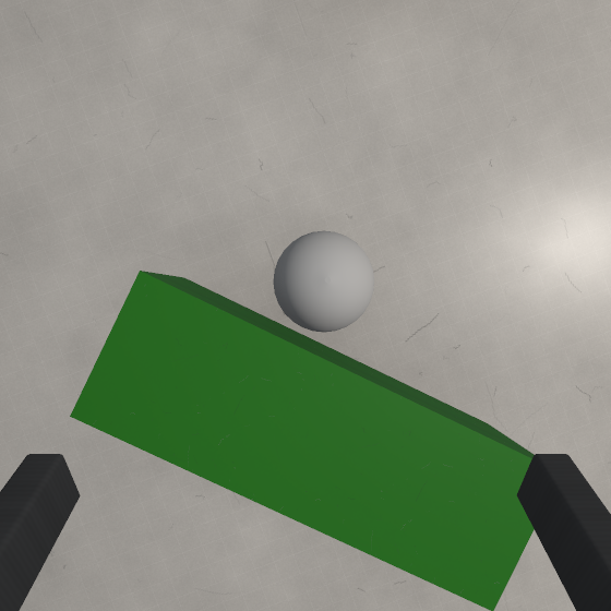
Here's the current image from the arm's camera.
1. Is the ball at (323, 282) more distant from the camera than 0.23 metres? Answer yes or no.
no
2. What depth would a depth sensor at the camera report for the point at (468, 346) (m)?
0.181
3. Determine the distance from the ball at (323, 282) to the block at (311, 435). Report lengths in m.
0.051
4. The point at (63, 239) is how far from the camera (m)?
0.175
5. Out of the point at (448, 500) and the point at (224, 211), which one is the farther away?
point at (224, 211)
6. nearer the camera? the point at (131, 190) or the block at (311, 435)
block at (311, 435)
